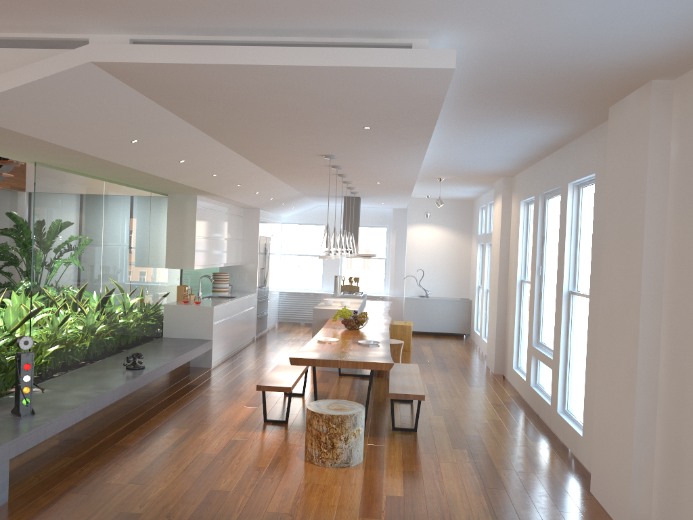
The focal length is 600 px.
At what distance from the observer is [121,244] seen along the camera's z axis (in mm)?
6651

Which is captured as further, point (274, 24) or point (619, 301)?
point (619, 301)

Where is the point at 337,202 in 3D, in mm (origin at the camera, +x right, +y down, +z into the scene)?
(-178, -1115, 11704)

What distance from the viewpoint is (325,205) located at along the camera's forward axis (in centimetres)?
1260

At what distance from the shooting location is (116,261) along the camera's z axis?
6535mm

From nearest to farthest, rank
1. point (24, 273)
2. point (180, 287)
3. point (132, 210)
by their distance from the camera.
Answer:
point (132, 210), point (24, 273), point (180, 287)

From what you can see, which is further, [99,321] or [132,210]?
[132,210]

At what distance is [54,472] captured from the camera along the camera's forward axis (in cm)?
420

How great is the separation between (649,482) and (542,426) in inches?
91.0

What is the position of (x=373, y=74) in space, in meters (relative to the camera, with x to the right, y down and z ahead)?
(0.13, -0.93, 3.01)

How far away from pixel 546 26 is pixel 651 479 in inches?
104

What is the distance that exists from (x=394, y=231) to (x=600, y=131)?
8.03 meters

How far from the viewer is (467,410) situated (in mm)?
6298

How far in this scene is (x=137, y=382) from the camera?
5580 mm

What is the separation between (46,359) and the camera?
17.3ft

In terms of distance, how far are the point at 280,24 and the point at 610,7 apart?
4.80ft

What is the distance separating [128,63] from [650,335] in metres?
3.25

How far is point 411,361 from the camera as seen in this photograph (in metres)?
8.92

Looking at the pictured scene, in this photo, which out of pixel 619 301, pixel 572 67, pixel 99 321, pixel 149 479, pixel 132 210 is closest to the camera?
pixel 572 67

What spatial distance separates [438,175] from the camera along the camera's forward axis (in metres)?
8.25

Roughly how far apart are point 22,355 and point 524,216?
5778mm

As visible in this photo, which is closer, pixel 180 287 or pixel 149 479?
pixel 149 479

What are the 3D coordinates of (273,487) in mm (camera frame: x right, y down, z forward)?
(-500, 1552, 4089)
